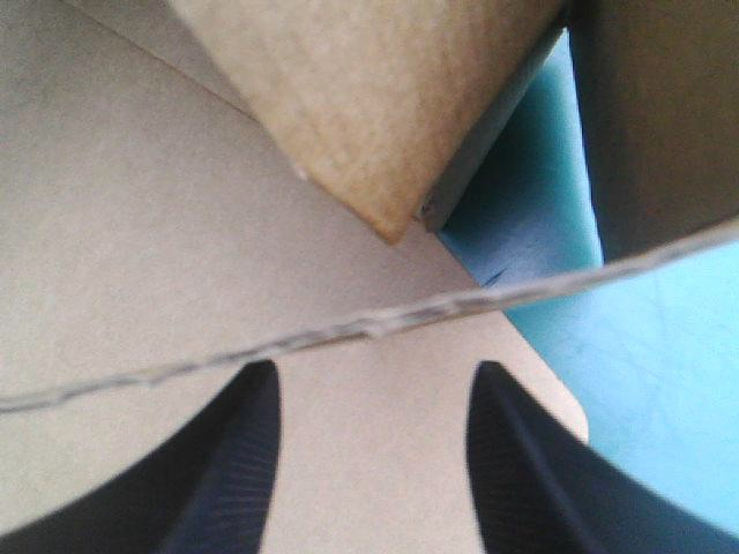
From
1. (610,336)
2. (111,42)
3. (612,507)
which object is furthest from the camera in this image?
(111,42)

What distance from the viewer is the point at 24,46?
310mm

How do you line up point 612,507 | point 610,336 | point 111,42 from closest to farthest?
point 612,507 < point 610,336 < point 111,42

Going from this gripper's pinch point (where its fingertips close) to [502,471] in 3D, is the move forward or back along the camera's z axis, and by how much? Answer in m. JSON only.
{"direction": "back", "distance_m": 0.027}

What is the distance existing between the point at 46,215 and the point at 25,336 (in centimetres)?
6.0

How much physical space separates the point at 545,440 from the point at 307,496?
0.177 m

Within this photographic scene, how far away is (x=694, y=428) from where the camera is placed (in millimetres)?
213

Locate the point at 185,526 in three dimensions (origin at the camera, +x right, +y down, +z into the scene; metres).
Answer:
(-0.020, 0.031, 0.064)

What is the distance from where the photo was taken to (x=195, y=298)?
0.264m

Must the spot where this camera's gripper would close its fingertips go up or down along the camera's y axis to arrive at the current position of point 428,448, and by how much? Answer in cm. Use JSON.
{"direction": "down", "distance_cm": 4.8}

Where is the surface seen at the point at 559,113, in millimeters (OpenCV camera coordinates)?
(81, -58, 243)

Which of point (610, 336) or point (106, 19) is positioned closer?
point (610, 336)

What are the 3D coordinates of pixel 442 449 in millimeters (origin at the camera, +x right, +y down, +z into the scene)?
(30, 80, 229)

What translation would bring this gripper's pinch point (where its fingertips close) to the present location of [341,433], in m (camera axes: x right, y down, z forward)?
(-0.013, 0.045, 0.118)

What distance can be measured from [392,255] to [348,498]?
4.01 inches

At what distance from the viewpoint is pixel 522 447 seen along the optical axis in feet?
0.282

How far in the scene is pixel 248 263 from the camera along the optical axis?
0.857 feet

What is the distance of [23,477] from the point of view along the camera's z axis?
267 millimetres

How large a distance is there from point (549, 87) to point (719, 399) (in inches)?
5.50

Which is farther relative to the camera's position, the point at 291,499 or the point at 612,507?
the point at 291,499

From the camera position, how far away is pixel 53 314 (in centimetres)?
27.8

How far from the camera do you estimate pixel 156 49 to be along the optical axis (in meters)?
0.291

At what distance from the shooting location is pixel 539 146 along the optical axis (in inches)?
9.52

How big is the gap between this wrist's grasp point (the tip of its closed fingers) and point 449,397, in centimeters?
11.7

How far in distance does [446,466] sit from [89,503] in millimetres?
181

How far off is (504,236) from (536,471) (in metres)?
0.166
